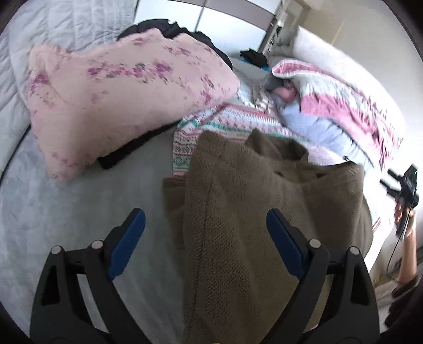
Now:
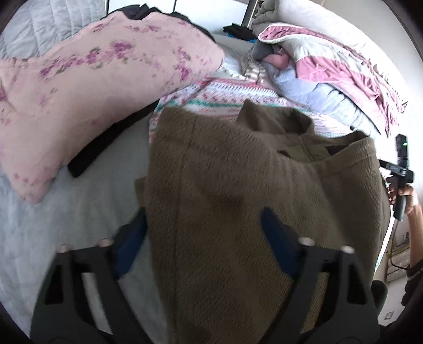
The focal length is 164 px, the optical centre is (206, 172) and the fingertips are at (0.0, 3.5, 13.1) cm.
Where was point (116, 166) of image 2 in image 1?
[144, 166]
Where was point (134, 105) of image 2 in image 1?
[167, 119]
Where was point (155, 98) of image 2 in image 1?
[183, 116]
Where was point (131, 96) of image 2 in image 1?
[167, 112]
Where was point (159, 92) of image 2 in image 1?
[186, 112]
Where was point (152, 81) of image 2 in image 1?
[183, 102]
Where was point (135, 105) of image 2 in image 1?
[168, 119]
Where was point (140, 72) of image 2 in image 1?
[175, 93]
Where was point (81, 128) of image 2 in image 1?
[125, 129]
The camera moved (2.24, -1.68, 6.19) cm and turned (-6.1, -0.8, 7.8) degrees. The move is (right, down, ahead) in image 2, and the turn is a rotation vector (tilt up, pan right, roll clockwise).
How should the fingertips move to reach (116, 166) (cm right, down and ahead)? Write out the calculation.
Same point in image 1: (144, 166)
Lens distortion: too large to triangulate
Estimated depth ≈ 21.4 cm
Right of the camera ≈ -13.1 cm
Down from the camera ≈ -0.8 cm
Offset = (right, down, depth) - fingertips = (-13.1, -0.8, 21.4) - (0.0, 3.5, 13.1) = (-13.1, -4.3, 8.3) cm
Between the fingers? no
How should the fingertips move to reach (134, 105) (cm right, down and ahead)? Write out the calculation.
Same point in image 1: (167, 119)
Lens distortion: too large to triangulate
Estimated depth ≈ 19.8 cm
Right of the camera ≈ -10.1 cm
Down from the camera ≈ -9.3 cm
Offset = (right, down, depth) - fingertips = (-10.1, -9.3, 19.8) - (0.0, 3.5, 13.1) = (-10.1, -12.8, 6.7) cm
Between the fingers? no
